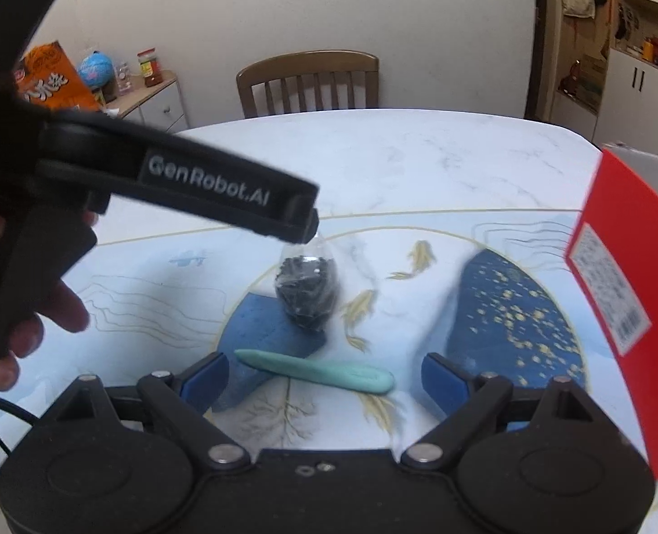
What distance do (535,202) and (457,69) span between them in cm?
95.0

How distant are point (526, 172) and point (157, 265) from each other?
0.418 metres

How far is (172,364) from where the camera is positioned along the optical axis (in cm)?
19.9

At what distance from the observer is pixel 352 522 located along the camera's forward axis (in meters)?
0.039

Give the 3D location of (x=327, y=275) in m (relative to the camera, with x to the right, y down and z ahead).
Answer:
(-0.001, 0.005, 0.207)

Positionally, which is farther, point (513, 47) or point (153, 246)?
point (513, 47)

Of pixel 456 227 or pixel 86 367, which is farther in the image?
pixel 456 227

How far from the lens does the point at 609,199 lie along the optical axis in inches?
6.78

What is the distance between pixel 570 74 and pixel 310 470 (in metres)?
3.130

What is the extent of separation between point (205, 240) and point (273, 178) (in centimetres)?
22.4

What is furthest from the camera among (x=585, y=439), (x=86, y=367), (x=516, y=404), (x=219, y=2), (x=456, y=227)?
(x=219, y=2)

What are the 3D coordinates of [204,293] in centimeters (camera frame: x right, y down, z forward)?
(-9.5, 2.0, 24.4)

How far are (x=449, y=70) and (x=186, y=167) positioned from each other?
3.977 feet

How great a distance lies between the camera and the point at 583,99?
1.803 meters

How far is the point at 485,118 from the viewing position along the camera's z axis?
1.589ft

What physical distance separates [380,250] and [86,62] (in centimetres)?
121.3

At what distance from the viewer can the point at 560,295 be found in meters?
0.215

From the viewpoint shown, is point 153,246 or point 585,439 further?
point 153,246

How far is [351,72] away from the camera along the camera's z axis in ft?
3.160

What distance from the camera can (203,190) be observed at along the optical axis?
0.082 meters

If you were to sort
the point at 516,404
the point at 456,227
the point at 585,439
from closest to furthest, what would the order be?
1. the point at 585,439
2. the point at 516,404
3. the point at 456,227

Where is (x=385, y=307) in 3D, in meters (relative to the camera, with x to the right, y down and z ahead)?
(0.038, 0.027, 0.223)

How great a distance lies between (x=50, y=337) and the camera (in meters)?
0.217
